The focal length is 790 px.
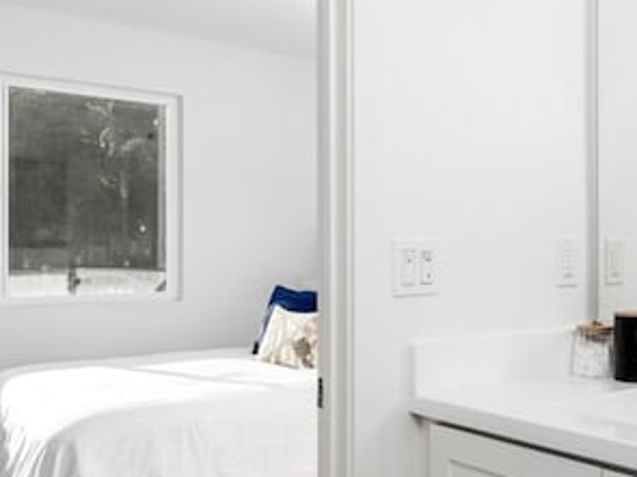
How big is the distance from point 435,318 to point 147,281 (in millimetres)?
3411

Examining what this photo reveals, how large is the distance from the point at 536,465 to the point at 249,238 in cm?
384

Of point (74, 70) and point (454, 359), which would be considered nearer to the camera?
point (454, 359)

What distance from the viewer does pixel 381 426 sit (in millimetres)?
1509

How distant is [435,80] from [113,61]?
3.34 meters

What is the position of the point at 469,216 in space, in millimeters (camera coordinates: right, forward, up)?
(315, 1625, 45)

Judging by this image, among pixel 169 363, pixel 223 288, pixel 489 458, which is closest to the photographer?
pixel 489 458

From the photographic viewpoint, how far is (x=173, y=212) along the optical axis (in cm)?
481

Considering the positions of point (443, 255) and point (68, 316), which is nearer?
point (443, 255)

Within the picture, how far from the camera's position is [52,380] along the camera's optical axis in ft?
11.4

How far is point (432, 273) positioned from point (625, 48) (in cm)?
74

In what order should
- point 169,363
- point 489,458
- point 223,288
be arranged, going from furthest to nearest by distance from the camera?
1. point 223,288
2. point 169,363
3. point 489,458

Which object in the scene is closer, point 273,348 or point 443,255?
point 443,255

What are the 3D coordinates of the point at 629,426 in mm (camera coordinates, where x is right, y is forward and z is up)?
(497, 1207, -303)

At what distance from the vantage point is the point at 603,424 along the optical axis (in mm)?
1225

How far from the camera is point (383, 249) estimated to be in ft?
4.96

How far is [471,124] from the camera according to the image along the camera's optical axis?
1637mm

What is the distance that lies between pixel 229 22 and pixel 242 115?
2.22 feet

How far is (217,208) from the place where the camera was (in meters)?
4.90

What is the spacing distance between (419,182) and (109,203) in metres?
3.41

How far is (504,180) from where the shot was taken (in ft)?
5.49

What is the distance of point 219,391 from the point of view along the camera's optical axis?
3.19 m

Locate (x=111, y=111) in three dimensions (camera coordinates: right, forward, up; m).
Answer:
(-1.12, 4.70, 0.71)
